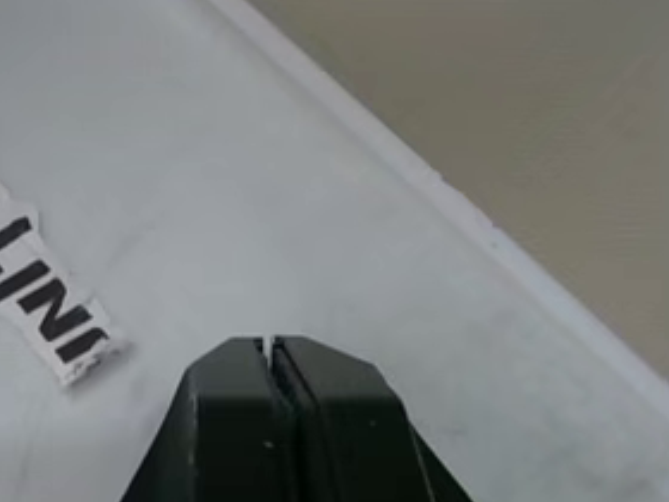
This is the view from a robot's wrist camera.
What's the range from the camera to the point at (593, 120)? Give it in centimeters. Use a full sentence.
The distance between the lens and the point at (593, 120) is 11 centimeters.
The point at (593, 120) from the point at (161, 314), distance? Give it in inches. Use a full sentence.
Between the point at (593, 120) and the point at (161, 314), the distance is 2 inches.
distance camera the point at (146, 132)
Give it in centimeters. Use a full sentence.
The range from the camera to the point at (146, 132) is 12 centimeters.
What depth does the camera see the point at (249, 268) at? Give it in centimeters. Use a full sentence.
The point at (249, 268) is at a depth of 11 centimeters.
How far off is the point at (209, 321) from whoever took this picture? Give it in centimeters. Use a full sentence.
The point at (209, 321) appears at a camera distance of 11 centimeters.
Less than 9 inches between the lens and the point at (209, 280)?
Yes.
